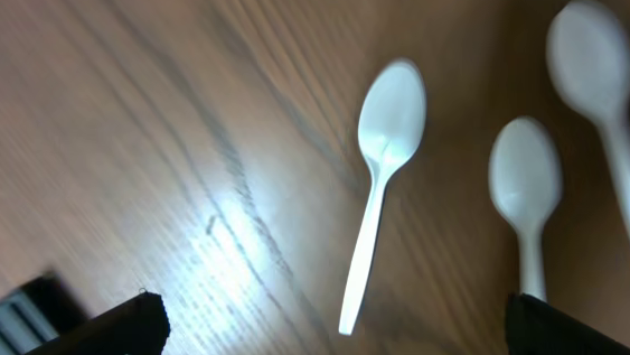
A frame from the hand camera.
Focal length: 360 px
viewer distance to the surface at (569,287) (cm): 22
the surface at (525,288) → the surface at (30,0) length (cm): 35
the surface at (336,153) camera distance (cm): 22
